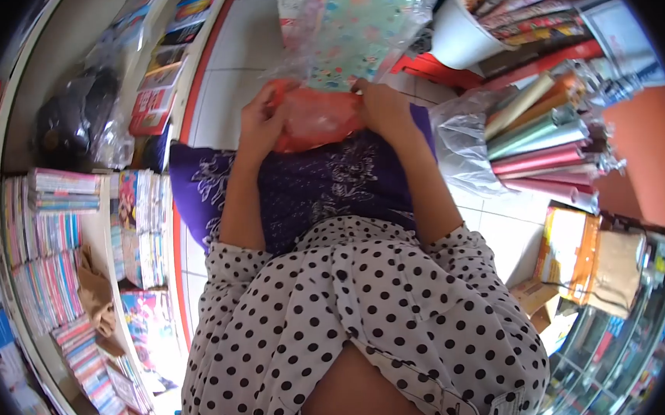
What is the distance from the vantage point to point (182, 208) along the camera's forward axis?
347mm

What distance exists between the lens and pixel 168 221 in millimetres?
621

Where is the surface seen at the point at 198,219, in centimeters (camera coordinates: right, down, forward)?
(-22.3, 1.7, 35.0)

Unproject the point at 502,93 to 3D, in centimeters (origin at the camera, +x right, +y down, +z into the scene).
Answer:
(47.1, -32.5, 47.6)

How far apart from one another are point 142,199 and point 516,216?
146.7 centimetres

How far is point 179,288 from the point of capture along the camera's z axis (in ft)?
2.32

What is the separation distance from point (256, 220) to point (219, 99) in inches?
23.74

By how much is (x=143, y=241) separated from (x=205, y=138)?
410 mm

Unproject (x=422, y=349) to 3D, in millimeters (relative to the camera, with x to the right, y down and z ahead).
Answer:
(76, 118, 163)

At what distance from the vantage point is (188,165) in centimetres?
33.0

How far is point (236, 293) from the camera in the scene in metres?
0.28

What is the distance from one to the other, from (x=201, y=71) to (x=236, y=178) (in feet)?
2.12

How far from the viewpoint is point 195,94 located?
0.68 meters

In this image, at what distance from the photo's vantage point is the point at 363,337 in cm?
19.0

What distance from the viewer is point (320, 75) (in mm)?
709

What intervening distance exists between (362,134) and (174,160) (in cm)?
35.1

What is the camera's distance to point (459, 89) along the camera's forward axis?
0.87 m

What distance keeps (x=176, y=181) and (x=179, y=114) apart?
42.1 cm
